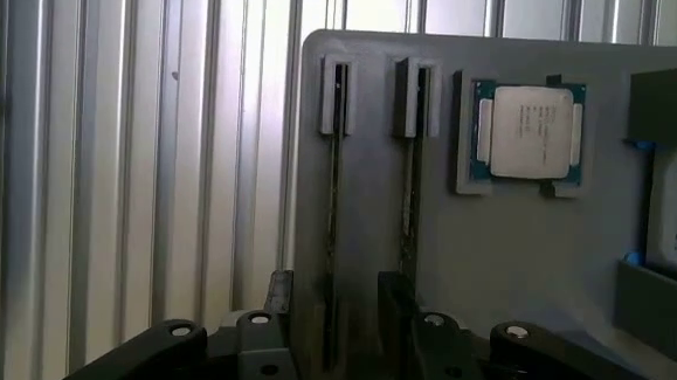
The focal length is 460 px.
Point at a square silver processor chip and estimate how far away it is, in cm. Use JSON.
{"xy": [532, 116], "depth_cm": 21.0}
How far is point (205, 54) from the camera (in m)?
0.23
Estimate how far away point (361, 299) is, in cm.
22.3
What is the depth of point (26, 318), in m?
0.23
